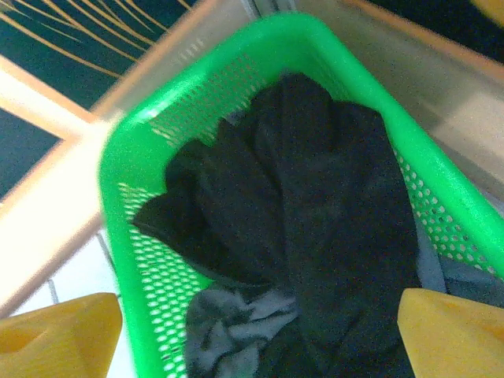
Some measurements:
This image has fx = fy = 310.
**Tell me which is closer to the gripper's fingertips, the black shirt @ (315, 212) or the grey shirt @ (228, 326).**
black shirt

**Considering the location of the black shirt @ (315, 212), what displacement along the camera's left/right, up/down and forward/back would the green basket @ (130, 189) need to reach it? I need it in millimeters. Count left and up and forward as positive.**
[-171, -17, -109]

